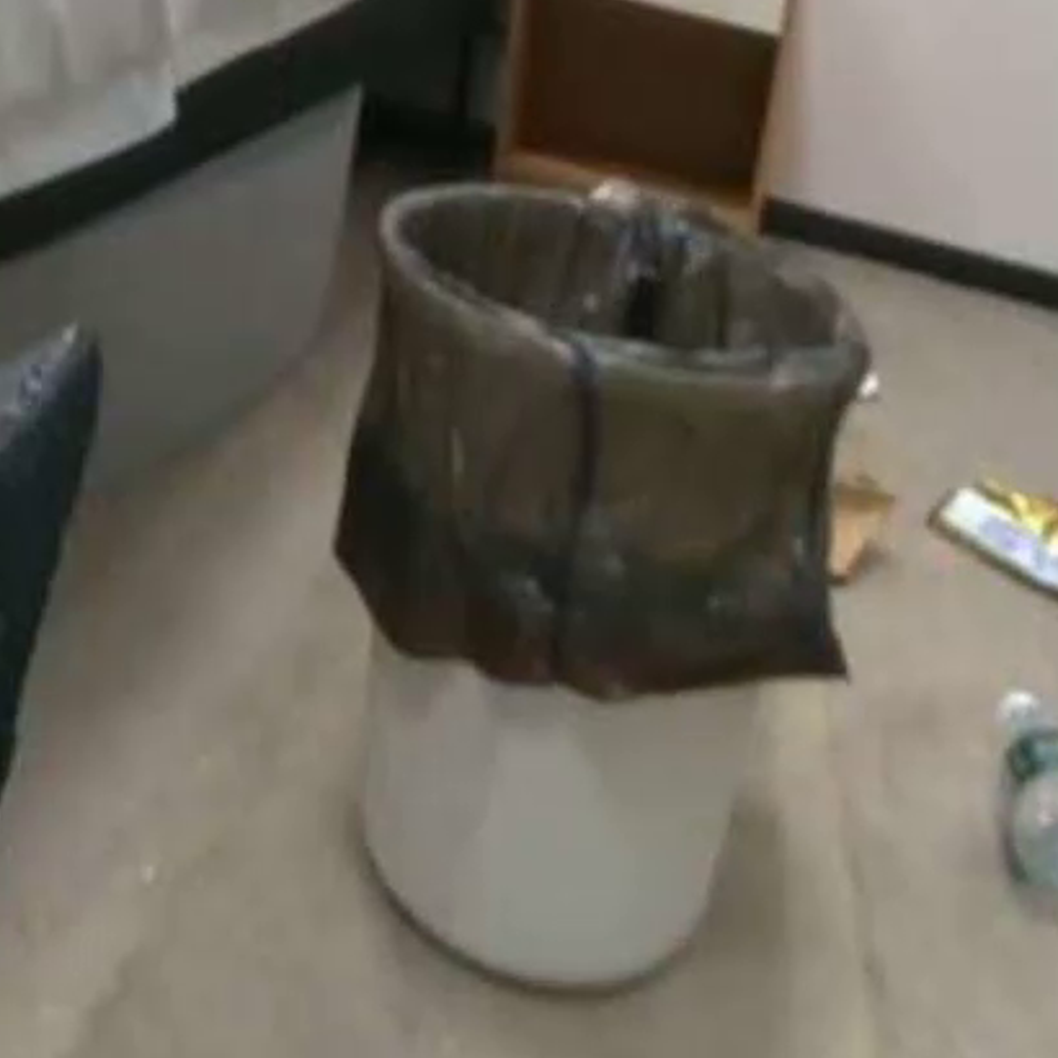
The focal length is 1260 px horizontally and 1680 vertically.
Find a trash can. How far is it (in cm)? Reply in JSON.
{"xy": [581, 519], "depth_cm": 52.7}
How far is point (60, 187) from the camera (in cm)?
76.7
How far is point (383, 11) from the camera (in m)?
1.31
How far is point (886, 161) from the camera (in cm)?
191.3
